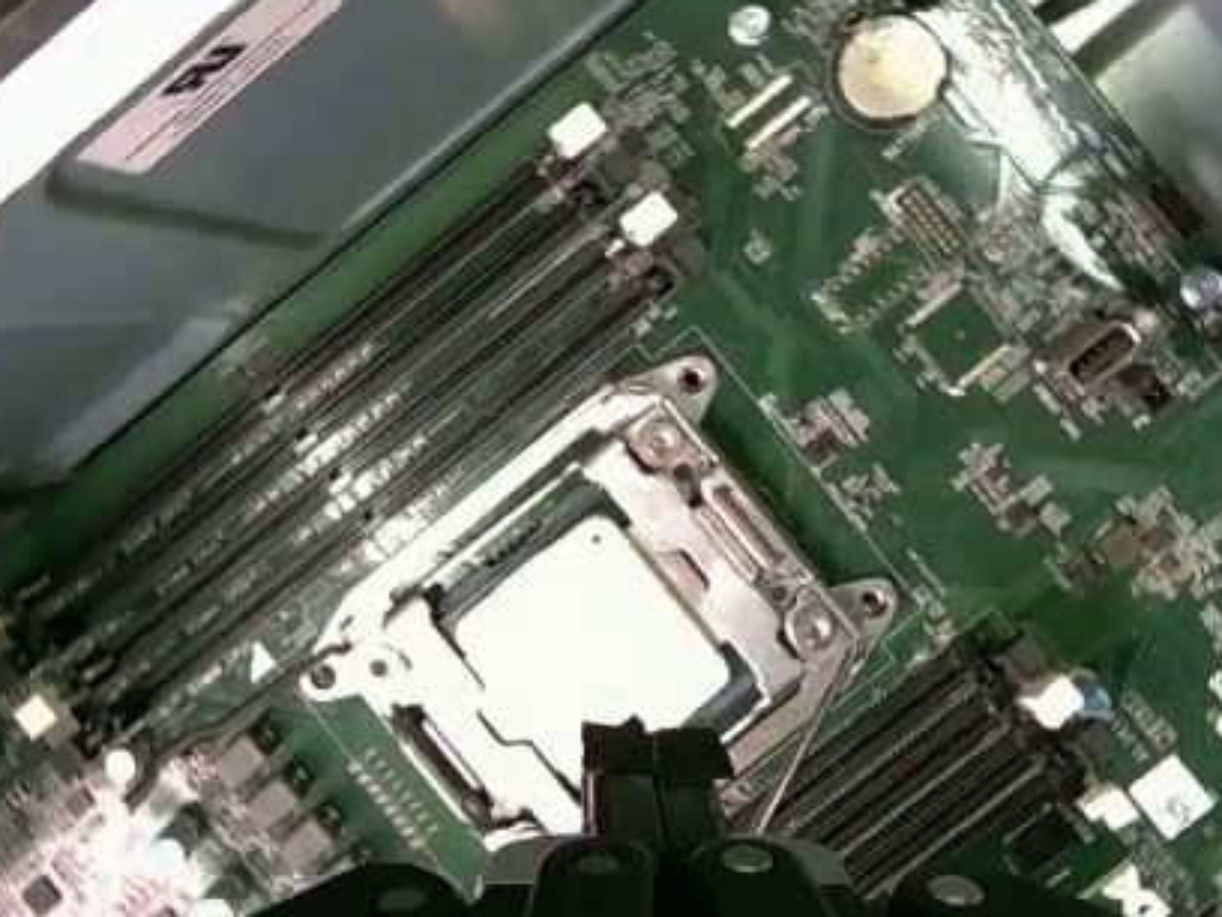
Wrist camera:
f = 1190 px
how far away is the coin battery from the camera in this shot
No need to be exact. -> Depth: 9 inches.
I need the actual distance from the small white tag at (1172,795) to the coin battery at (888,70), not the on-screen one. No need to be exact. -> It's about 6 inches.
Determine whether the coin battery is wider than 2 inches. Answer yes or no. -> No
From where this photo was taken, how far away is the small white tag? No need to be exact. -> The depth is 9 inches.
